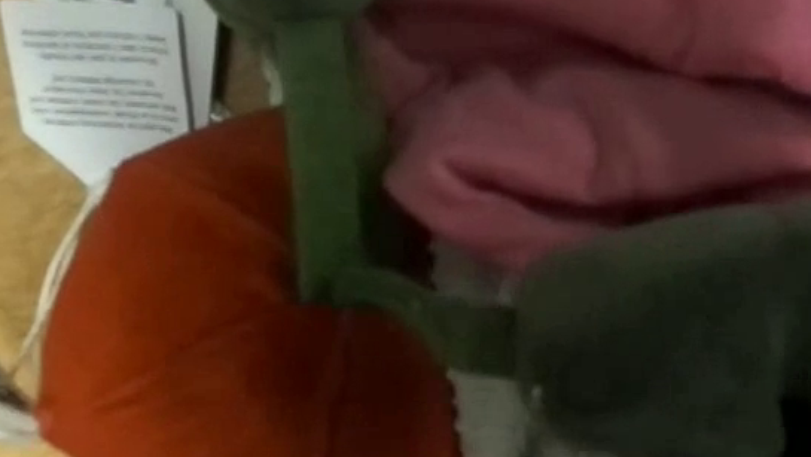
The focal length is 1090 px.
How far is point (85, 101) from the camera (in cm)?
20.7
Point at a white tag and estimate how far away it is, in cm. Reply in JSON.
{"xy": [95, 64], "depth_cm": 20.4}
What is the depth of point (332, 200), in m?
0.159
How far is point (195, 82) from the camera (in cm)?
20.9
